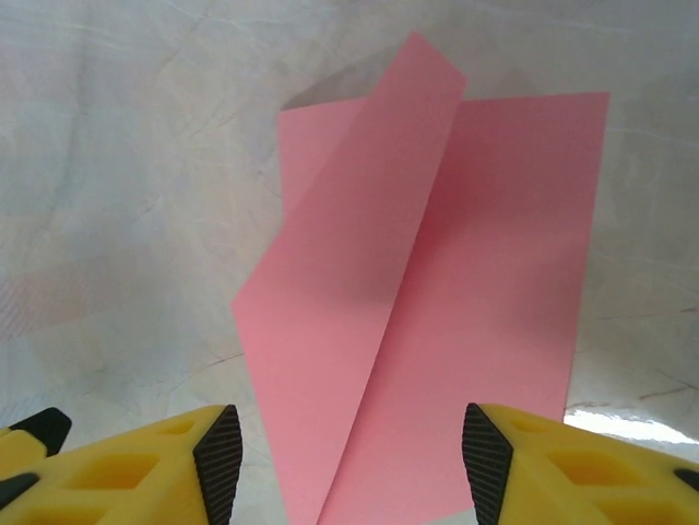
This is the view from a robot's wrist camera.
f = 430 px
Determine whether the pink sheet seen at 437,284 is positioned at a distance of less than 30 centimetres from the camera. Yes.
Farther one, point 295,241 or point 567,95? Point 295,241.
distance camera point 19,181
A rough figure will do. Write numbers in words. Thirty centimetres.
